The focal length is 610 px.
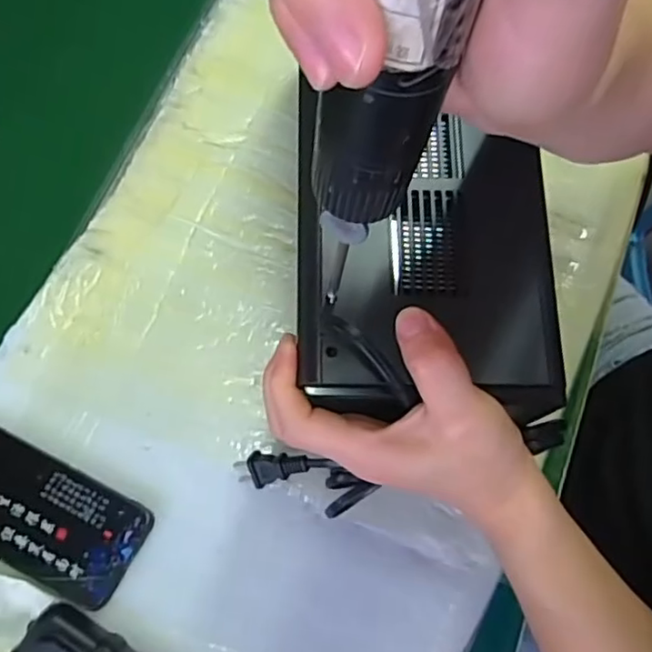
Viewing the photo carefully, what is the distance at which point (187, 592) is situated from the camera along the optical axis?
421 mm

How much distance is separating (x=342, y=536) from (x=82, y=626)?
18.8 centimetres

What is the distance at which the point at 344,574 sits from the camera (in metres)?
0.441

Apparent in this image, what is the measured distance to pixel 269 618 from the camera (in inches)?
16.64

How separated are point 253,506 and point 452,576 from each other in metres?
0.157

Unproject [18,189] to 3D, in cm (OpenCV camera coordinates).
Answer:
(-36.0, -15.8, 74.0)

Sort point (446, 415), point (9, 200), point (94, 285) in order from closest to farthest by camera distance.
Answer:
1. point (446, 415)
2. point (94, 285)
3. point (9, 200)

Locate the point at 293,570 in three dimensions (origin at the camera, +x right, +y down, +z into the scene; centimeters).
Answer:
(-2.4, 17.9, 43.8)

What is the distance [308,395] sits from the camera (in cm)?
29.1

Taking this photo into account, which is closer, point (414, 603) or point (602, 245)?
point (414, 603)

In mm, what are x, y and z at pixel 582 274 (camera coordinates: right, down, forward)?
(224, -45, 535)

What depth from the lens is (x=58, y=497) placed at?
0.435m

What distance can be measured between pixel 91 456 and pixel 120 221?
7.78 inches

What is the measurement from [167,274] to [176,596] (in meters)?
0.248

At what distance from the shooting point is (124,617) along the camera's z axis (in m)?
0.413

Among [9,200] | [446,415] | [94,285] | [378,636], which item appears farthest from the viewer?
[9,200]

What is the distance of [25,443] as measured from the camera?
447 millimetres

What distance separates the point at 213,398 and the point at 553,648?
0.285m

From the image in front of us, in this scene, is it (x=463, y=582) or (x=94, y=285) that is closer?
(x=463, y=582)

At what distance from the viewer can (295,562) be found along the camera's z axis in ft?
1.445

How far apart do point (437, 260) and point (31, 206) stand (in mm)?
599

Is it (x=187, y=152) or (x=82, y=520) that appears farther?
(x=187, y=152)

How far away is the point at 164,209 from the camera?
527 millimetres
